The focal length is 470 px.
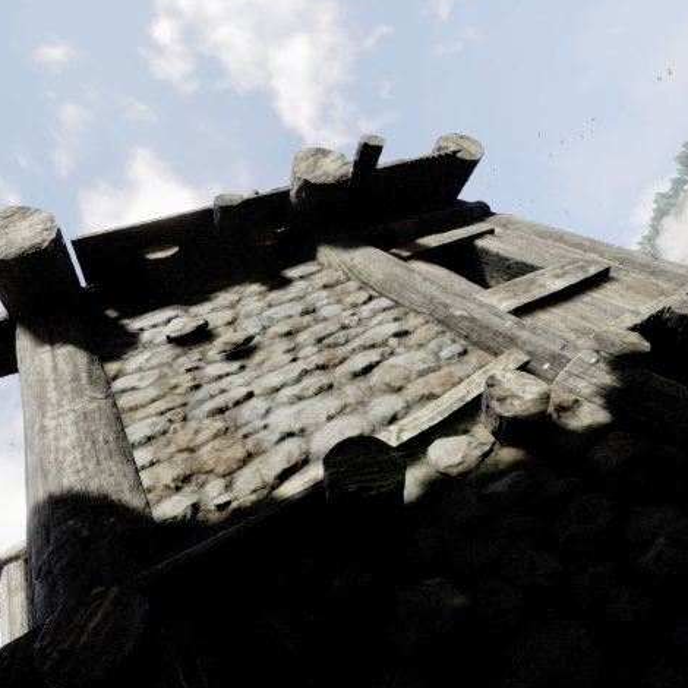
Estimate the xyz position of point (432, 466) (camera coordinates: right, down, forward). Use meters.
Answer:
(0.41, 0.57, 2.16)

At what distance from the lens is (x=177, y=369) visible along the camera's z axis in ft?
9.93

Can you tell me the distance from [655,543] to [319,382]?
176 centimetres

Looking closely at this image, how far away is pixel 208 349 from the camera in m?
3.25

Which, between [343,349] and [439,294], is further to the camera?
[439,294]

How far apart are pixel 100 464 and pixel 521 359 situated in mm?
2329

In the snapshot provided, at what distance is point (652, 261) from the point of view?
4342mm

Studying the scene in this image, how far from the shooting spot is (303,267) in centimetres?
436

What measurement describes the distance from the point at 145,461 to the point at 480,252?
154 inches

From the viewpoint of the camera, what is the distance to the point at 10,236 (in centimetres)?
306

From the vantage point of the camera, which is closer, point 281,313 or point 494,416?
point 494,416

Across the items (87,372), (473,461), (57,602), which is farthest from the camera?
(87,372)

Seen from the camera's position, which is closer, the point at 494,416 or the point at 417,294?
the point at 494,416

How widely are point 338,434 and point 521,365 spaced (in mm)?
1164

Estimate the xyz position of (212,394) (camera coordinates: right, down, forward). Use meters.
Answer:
(-0.79, 0.30, 2.77)

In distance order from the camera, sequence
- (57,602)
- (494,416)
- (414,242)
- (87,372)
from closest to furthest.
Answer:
(57,602), (494,416), (87,372), (414,242)

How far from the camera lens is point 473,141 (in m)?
5.82

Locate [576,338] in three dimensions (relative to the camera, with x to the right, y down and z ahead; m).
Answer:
(1.65, -0.03, 3.40)

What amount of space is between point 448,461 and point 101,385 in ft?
6.72

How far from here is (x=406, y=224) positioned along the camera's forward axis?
5278 millimetres

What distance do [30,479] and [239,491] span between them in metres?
1.02

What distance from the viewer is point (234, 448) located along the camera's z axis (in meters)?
2.35

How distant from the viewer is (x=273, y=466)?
7.31ft
